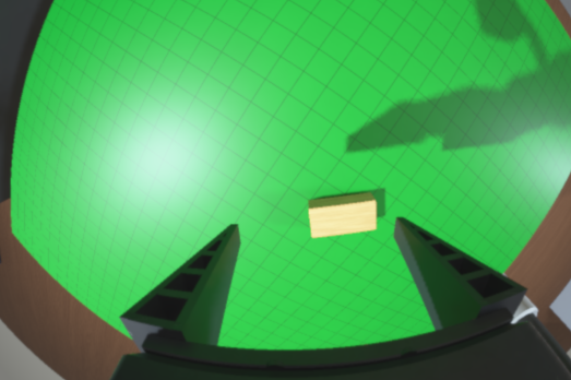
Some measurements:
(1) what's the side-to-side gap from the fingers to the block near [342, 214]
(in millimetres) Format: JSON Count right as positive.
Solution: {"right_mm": 28}
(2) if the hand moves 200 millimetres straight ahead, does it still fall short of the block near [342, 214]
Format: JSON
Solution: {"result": false}
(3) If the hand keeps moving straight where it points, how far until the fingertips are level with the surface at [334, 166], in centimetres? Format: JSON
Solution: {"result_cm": 10.2}
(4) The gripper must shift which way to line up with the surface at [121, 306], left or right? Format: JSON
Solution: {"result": "left"}
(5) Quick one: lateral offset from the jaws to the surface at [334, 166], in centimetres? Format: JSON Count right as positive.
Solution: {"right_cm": 2.2}
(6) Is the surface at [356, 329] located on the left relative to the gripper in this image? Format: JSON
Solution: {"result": false}
